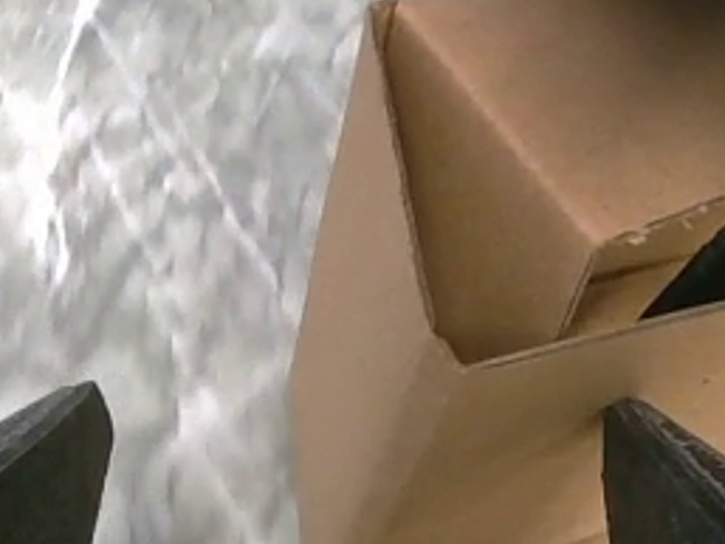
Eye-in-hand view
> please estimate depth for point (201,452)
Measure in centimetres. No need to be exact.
About 20 cm from the camera.
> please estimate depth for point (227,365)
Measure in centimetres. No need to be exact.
The camera is 21 cm from point (227,365).
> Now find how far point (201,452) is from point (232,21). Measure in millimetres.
Looks like 103 mm.
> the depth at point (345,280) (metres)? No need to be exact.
Somewhere near 0.16 m.
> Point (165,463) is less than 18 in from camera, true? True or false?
True
